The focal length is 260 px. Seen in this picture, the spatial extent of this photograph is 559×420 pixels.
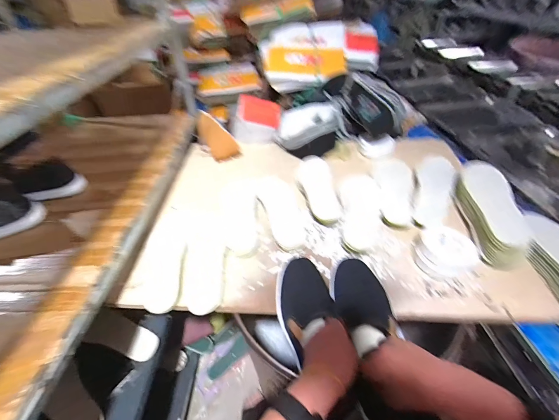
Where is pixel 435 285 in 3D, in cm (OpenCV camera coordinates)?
(30.7, 14.8, 51.5)

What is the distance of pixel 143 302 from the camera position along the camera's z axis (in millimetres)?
505

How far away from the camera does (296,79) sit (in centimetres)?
106.9

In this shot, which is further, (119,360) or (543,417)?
(119,360)

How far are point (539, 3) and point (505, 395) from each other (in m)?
1.757

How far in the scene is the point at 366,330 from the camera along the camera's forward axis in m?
0.442

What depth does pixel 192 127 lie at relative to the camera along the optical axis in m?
0.933

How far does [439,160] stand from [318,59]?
0.618 m

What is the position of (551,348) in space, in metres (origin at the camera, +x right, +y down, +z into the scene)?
(0.496, 0.251, 0.476)

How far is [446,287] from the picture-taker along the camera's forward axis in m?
0.511

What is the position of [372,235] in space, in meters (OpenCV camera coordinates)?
(0.214, 0.058, 0.605)

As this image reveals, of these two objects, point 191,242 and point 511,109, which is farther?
point 511,109

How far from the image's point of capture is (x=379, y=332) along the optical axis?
436 millimetres

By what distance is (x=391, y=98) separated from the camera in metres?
0.792

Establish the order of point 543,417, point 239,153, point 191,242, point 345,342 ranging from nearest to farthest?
point 543,417 < point 345,342 < point 191,242 < point 239,153

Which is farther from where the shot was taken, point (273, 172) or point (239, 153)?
point (239, 153)

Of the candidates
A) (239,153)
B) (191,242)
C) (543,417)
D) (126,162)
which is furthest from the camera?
(239,153)

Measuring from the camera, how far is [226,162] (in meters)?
0.857

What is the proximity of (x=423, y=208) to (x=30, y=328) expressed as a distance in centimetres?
89.6

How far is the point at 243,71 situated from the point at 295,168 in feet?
3.147

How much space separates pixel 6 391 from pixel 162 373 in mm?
531

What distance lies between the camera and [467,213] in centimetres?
61.5

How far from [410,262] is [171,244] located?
0.529 metres
